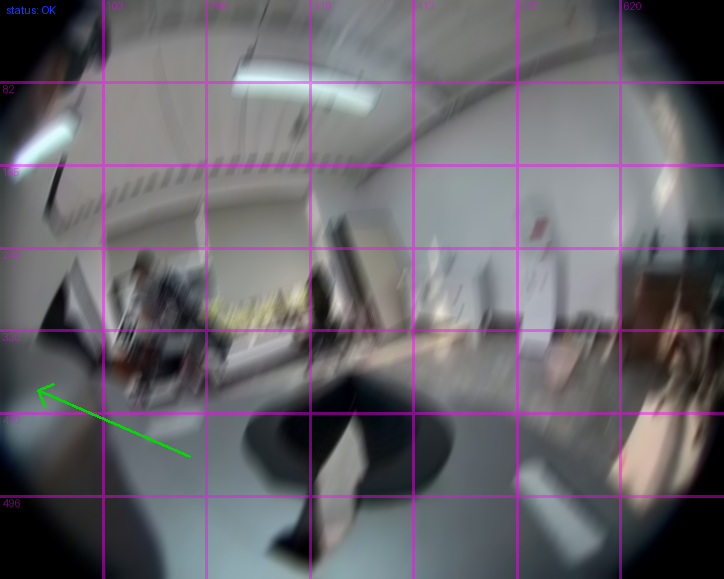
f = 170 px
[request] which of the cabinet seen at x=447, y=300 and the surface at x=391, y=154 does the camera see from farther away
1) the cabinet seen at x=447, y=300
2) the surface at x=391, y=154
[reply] 2
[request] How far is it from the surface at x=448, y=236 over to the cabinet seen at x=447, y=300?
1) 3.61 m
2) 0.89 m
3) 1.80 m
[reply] 2
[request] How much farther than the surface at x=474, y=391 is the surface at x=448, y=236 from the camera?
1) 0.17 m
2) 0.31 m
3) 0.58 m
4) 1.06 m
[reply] 4
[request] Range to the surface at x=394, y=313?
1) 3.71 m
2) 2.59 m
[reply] 2
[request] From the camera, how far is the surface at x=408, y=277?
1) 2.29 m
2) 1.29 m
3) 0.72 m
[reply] 1
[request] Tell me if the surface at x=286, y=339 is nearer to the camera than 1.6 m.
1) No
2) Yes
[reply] 1
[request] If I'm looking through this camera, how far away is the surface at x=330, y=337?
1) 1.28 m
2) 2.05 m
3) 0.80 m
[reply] 2
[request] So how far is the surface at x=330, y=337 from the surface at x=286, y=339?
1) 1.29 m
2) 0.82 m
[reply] 2
